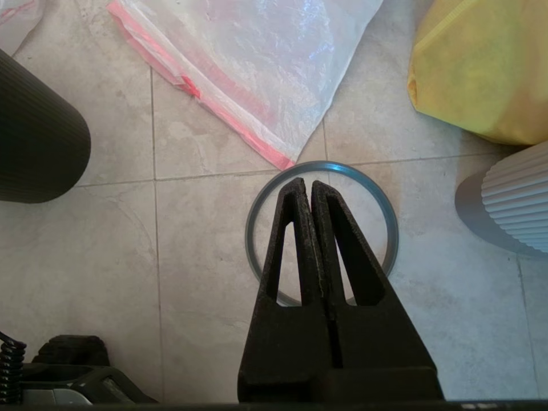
How far away does the point at 517,369 sit from the point where this was shot, in centimeters?
=> 58.9
How far away does the point at 186,320 sit from the point where this was shot, in centimeters?
=> 61.3
How far away does the point at 153,97 sit from the point where this was shot, in centimeters?
=> 65.8
